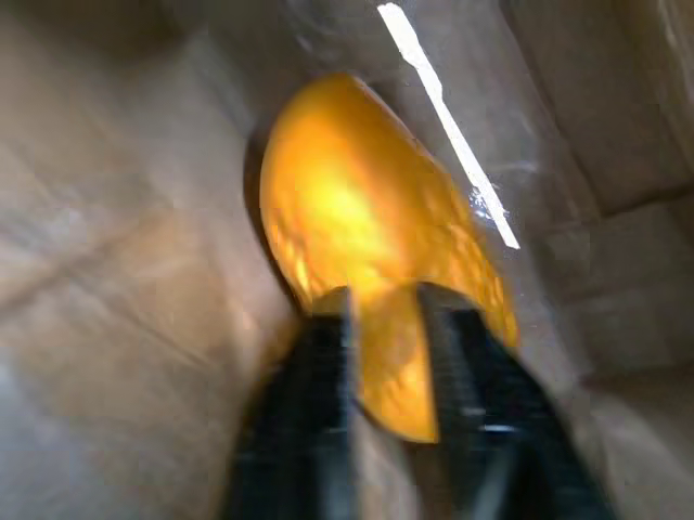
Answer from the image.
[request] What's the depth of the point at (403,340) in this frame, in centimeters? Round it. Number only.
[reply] 10
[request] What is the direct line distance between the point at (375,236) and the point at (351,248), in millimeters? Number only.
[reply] 6
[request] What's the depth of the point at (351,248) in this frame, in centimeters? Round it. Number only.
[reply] 10
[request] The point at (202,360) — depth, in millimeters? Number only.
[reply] 84
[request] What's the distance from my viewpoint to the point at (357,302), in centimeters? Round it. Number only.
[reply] 10
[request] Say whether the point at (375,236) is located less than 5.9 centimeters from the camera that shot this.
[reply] no
